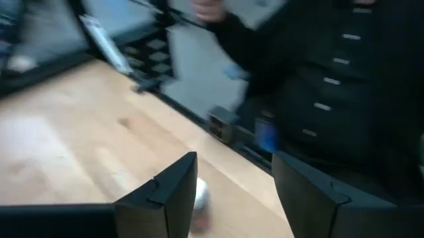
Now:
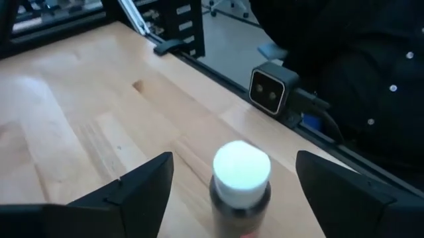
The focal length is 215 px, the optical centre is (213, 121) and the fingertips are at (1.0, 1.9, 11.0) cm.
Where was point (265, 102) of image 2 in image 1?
[218, 133]
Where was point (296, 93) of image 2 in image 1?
[236, 128]
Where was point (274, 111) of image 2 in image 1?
[224, 140]
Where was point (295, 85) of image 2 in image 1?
[235, 123]
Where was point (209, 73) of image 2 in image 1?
[180, 108]
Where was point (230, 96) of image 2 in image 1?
[195, 127]
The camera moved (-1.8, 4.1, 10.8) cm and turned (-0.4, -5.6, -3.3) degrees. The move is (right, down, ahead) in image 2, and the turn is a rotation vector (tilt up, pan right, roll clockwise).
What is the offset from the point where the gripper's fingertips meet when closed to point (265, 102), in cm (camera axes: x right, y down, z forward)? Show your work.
In image 1: (218, 133)
Lens distortion: small
With the camera's turn undone = (218, 133) rotated by (0.4, 5.6, 3.3) degrees = (238, 132)
Shift in y = 132 - 102 = 30 px
Pixels from centre = 132 - 121 = 11 px
Depth = (focal length × move down - pixels from centre × move ahead) / shift = (215 × 4.1 - 11 × 10.8) / 30 = (881.5 - 118.8) / 30 = 762.7 / 30 = 25.4 cm
Right of the camera = (x - centre x) × depth / focal length = (265 - 213) × 25.4 / 215 = 6.1 cm
Down from the camera = (y - centre y) × depth / focal length = (102 - 121) × 25.4 / 215 = -2.2 cm
From the fingertips = (right, down, depth) - fingertips = (6.1, -2.2, 25.4) - (1.0, 1.9, 11.0) = (5.1, -4.1, 14.4) cm
Between the fingers? no
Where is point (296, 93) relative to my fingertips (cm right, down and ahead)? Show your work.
In image 1: (236, 128)
Lens distortion: small
With the camera's turn undone = (236, 128) rotated by (0.4, 5.6, 3.3) degrees = (257, 129)
Shift in x = 257 - 296 = -39 px
Pixels from centre = 257 - 213 = 44 px
Depth = (focal length × move right - pixels from centre × move ahead) / shift = (215 × (-1.8) - 44 × 10.8) / (-39) = (-387 - 475.2) / (-39) = -862.2 / (-39) = 22.1 cm
Right of the camera = (x - centre x) × depth / focal length = (296 - 213) × 22.1 / 215 = 8.5 cm
Down from the camera = (y - centre y) × depth / focal length = (93 - 121) × 22.1 / 215 = -2.9 cm
From the fingertips = (right, down, depth) - fingertips = (8.5, -2.9, 22.1) - (1.0, 1.9, 11.0) = (7.5, -4.8, 11.1) cm
Between the fingers? no
